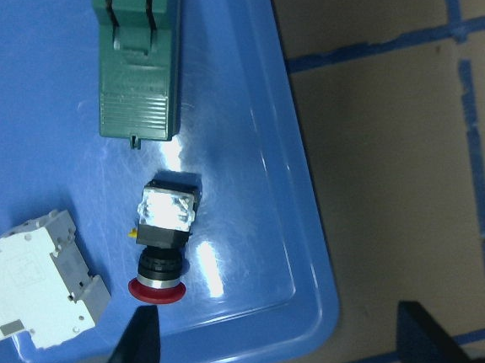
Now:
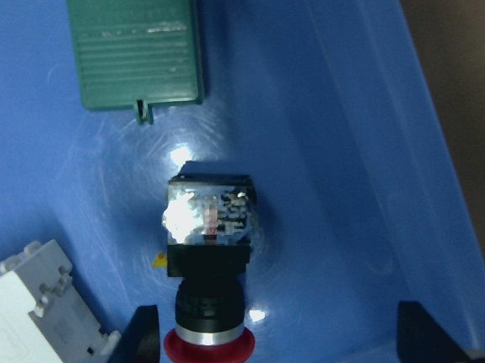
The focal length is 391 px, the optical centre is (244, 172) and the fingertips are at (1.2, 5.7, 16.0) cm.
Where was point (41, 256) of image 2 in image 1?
[59, 220]
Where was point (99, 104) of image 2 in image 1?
[109, 134]
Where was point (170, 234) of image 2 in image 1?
[141, 218]
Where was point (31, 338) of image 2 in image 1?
[49, 269]
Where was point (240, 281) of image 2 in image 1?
[181, 252]
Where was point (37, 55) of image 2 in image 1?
[73, 92]
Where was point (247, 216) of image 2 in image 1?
[189, 214]
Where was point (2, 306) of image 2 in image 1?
[35, 247]
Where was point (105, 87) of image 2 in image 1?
[114, 125]
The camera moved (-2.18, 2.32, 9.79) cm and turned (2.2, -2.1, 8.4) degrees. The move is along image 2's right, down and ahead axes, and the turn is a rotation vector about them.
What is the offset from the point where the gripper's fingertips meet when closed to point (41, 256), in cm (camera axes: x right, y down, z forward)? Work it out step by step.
In image 1: (59, 220)
Lens distortion: small
Corrected for the turn = (59, 220) rotated by (-2.2, 2.1, -8.4) degrees = (85, 260)
Disparity in x = 85 − 41 = 44 px
Pixels from centre = 85 − 244 = -159 px
Depth = (focal length × move right − pixels from centre × move ahead) ÷ disparity = (391 × (-2.18) − (-159) × 9.79) ÷ 44 = (-852.38 − (-1556.61)) ÷ 44 = 704.23 ÷ 44 = 16.0 cm
Right of the camera = (x − centre x) × depth ÷ focal length = (41 − 244) × 16.0 ÷ 391 = -8.3 cm
Down from the camera = (y − centre y) × depth ÷ focal length = (256 − 172) × 16.0 ÷ 391 = 3.4 cm
Offset = (right, down, depth) − fingertips = (-8.3, 3.4, 16.0) − (1.2, 5.7, 16.0) = (-9.5, -2.3, 0.0) cm
Is that point where the fingertips would close? no
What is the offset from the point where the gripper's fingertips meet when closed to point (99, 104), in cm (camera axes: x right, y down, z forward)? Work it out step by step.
In image 1: (109, 134)
Lens distortion: small
Corrected for the turn = (109, 134) rotated by (-2.2, 2.1, -8.4) degrees = (122, 168)
Disparity in y = 168 − 104 = 64 px
Pixels from centre = 168 − 172 = -4 px
Depth = (focal length × move down − pixels from centre × move ahead) ÷ disparity = (391 × 2.32 − (-4) × 9.79) ÷ 64 = (907.12 − (-39.16)) ÷ 64 = 946.28 ÷ 64 = 14.8 cm
Right of the camera = (x − centre x) × depth ÷ focal length = (99 − 244) × 14.8 ÷ 391 = -5.5 cm
Down from the camera = (y − centre y) × depth ÷ focal length = (104 − 172) × 14.8 ÷ 391 = -2.6 cm
Offset = (right, down, depth) − fingertips = (-5.5, -2.6, 14.8) − (1.2, 5.7, 16.0) = (-6.7, -8.3, -1.2) cm
Is that point where the fingertips would close? no
